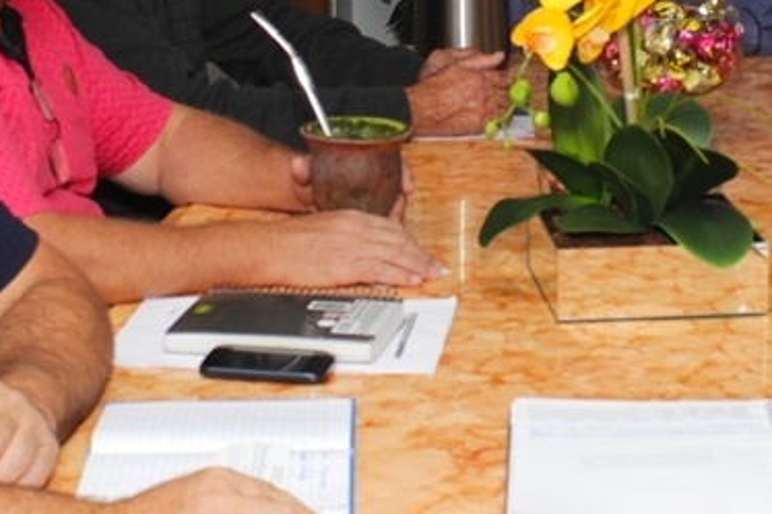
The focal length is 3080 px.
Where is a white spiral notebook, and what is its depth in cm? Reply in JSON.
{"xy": [657, 477], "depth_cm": 225.5}
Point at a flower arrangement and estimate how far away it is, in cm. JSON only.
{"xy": [585, 120], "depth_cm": 274.3}
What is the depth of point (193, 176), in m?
3.246
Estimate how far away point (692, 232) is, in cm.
263.4
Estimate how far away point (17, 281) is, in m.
2.650
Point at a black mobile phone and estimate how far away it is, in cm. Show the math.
Location: (267, 366)
Edges: (201, 364), (331, 368)
Size in the image = sqrt((331 - 201)^2 + (368 - 364)^2) = 130 px
Real size ≈ 10.4 cm
Distance = focal length * real size / size in the image = 3080 * 10.4 / 130 = 246.4 cm
